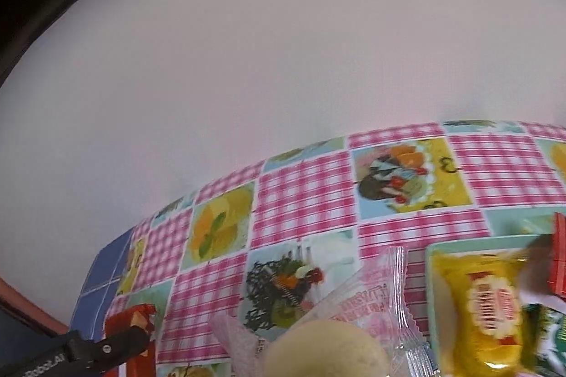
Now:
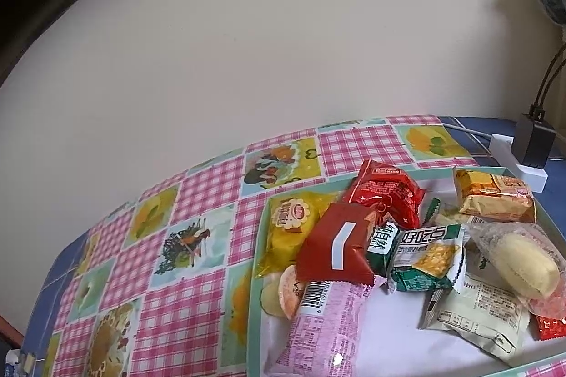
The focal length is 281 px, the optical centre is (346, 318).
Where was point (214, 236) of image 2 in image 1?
[330, 283]
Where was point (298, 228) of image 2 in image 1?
[512, 337]
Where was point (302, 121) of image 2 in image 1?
[420, 112]
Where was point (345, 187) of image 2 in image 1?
[525, 245]
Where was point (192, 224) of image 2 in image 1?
[288, 254]
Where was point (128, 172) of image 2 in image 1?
[179, 163]
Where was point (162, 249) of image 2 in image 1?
[246, 287]
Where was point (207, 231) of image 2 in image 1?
[317, 272]
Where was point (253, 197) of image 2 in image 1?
[381, 225]
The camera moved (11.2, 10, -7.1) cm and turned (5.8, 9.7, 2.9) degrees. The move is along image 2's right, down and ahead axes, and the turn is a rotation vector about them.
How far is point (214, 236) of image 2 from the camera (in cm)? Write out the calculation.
In image 1: (330, 283)
Lens distortion: too large to triangulate
Depth by eye ≈ 31.5 cm
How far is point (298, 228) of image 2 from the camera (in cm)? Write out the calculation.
In image 1: (512, 337)
Lens distortion: too large to triangulate
Depth by eye ≈ 22.9 cm
